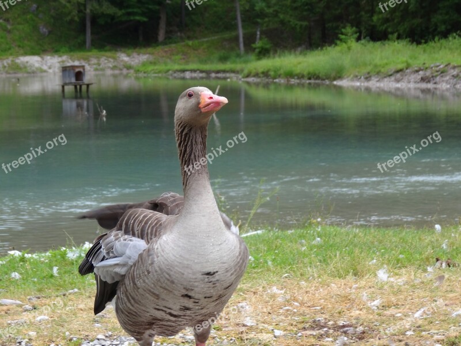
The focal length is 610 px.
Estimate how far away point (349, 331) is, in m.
4.627
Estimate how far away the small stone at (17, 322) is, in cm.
497.7
